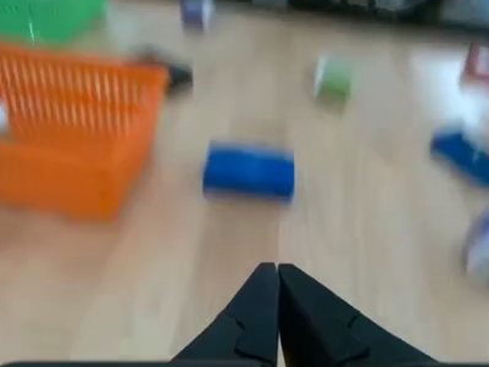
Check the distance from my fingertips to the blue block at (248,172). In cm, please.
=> 16.5 cm in a straight line.
